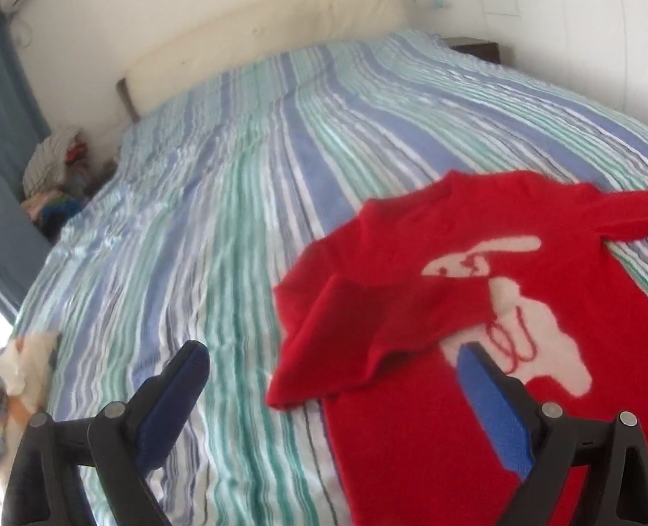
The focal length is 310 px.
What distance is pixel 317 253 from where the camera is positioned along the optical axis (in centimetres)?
37.1

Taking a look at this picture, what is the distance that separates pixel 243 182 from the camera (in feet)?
2.046

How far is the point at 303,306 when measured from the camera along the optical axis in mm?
327

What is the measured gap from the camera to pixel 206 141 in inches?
39.13

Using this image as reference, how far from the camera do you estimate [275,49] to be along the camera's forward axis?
1284 millimetres

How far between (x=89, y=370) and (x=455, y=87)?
1030 millimetres

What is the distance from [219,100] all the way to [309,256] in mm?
1211

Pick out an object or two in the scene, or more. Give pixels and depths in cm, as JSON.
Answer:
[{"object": "red sweater", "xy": [487, 306], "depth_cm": 26.6}, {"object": "cream headboard", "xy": [260, 38], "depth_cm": 124.5}, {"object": "striped bedcover", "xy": [234, 225], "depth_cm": 50.9}, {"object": "dark nightstand", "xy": [474, 48], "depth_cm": 122.7}]

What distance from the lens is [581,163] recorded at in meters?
0.358

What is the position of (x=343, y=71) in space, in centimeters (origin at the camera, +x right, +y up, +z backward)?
(7.7, 80.1, -113.1)

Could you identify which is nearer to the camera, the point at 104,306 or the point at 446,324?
the point at 446,324

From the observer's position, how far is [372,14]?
48.20 inches

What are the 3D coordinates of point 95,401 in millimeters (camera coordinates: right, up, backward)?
(-320, -195, -318)

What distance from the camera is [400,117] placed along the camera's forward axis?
2.040 feet

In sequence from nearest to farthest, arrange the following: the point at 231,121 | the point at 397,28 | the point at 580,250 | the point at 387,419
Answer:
the point at 387,419 < the point at 580,250 < the point at 231,121 < the point at 397,28

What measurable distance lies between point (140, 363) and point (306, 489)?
0.910 feet

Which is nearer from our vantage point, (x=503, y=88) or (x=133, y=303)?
(x=133, y=303)

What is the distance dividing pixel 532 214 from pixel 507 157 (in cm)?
15.0
